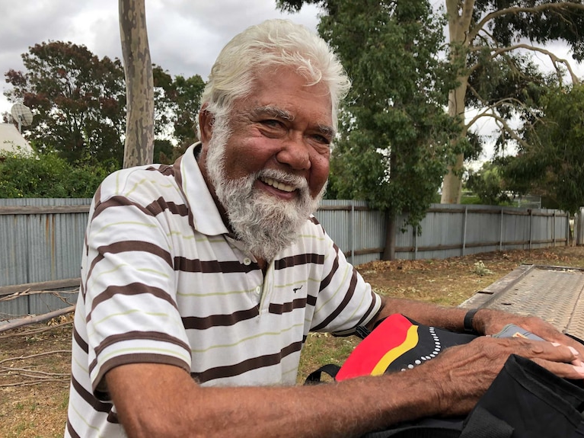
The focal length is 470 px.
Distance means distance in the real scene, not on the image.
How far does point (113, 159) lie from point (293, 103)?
44.6 feet

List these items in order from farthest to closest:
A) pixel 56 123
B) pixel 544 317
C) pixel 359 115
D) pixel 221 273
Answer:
pixel 56 123 → pixel 359 115 → pixel 544 317 → pixel 221 273

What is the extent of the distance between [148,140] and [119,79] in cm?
3048

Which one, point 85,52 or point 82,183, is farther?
point 85,52

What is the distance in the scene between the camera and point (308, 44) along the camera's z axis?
156cm

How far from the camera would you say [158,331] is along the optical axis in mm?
1071

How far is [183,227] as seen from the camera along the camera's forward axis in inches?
55.2

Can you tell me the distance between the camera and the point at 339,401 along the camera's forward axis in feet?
3.57

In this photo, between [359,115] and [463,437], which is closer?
[463,437]

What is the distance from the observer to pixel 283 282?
5.47 ft

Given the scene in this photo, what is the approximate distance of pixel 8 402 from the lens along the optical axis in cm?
395

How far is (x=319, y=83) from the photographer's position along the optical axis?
5.12ft

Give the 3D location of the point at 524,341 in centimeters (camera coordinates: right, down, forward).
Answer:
(65, 34, 130)

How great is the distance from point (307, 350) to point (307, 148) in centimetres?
401

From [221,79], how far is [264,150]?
285mm

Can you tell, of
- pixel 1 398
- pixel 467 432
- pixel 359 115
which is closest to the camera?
pixel 467 432

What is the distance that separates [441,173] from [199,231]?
10.8 m

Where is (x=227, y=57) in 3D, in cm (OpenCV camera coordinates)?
(-21, -53, 154)

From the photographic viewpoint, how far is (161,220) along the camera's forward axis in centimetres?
133

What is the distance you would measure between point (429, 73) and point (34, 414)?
1092 centimetres

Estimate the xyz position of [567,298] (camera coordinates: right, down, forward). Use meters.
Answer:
(3.86, 1.12, 6.50)

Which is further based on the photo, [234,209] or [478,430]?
[234,209]

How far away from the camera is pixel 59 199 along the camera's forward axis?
657cm
